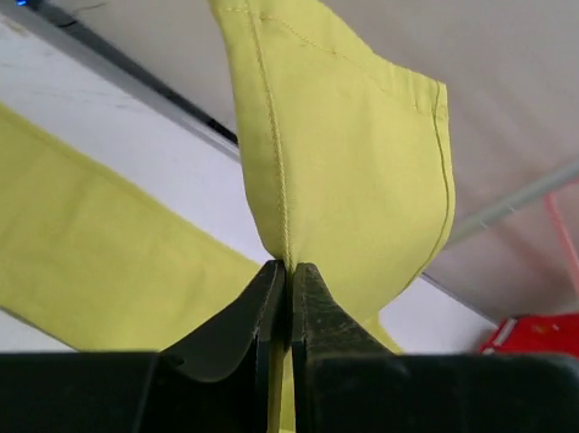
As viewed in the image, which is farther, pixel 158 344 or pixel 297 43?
pixel 158 344

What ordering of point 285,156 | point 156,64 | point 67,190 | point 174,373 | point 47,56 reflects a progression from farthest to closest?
point 156,64, point 47,56, point 67,190, point 285,156, point 174,373

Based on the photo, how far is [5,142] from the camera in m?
0.489

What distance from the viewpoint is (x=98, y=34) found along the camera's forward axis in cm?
64.8

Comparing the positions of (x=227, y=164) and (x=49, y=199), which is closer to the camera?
(x=49, y=199)

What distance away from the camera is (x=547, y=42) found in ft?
1.926

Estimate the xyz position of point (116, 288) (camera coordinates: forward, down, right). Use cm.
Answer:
(48.5, 7.2, -17.3)

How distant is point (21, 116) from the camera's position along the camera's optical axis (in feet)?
1.694

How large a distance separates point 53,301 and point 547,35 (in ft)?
2.075

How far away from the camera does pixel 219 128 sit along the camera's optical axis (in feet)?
2.372

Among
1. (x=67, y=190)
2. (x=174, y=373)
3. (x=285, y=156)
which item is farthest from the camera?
(x=67, y=190)

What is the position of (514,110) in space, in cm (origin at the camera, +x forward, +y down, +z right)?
(66.3, -15.1, 32.0)

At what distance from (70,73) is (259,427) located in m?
0.611

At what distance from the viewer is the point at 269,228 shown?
0.139 metres

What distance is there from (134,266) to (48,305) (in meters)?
0.097

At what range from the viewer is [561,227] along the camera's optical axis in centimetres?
76.1

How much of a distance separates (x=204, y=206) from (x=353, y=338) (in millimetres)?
549

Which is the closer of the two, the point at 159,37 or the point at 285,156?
the point at 285,156

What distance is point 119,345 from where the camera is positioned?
455 mm

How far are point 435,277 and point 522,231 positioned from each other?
0.648ft

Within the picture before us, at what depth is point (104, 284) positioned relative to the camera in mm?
478

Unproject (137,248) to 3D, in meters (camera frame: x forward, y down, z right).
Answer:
(0.524, 0.034, -0.165)

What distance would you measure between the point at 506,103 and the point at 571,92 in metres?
0.084
